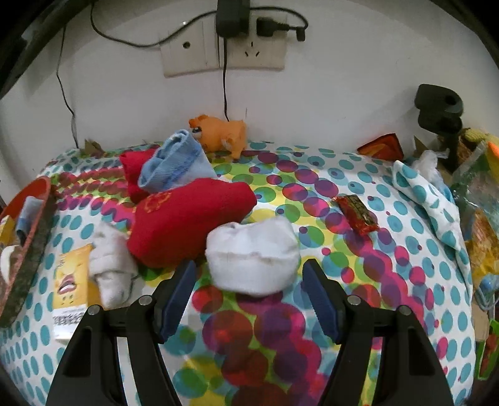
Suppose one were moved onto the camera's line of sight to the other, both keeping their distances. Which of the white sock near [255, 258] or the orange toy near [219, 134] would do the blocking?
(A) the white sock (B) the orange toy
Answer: (A)
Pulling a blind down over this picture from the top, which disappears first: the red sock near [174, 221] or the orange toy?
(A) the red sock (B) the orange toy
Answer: (B)
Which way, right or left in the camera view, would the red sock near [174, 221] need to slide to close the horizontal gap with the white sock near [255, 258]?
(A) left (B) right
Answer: (B)
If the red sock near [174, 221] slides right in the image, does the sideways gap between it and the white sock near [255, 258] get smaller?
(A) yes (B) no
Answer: (A)
